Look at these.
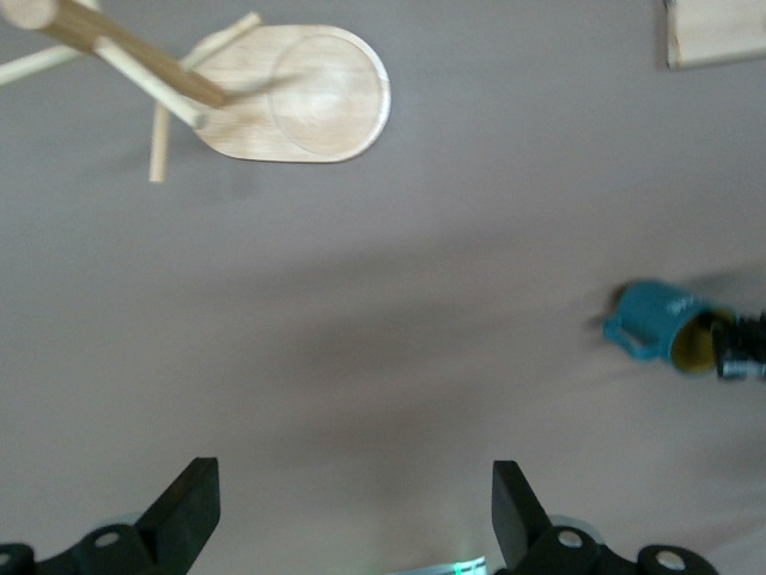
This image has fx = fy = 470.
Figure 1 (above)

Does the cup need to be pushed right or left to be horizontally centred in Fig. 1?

left

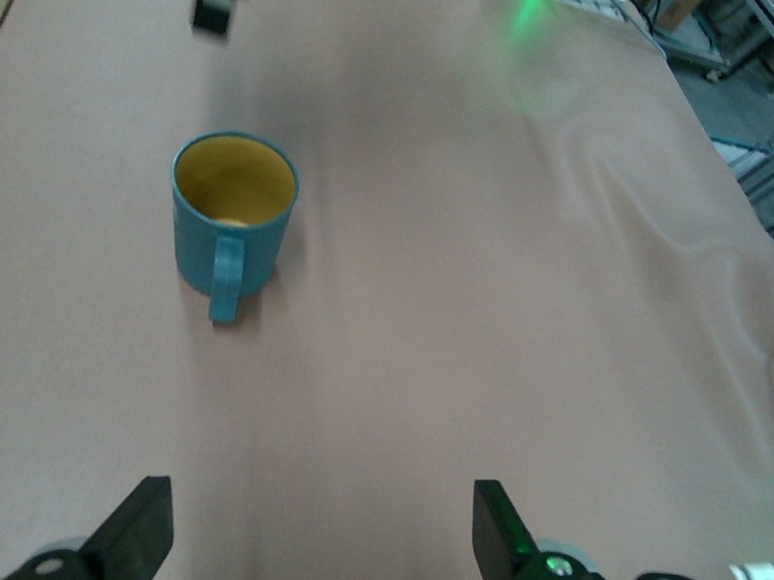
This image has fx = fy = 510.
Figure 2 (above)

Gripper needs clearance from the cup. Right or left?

right

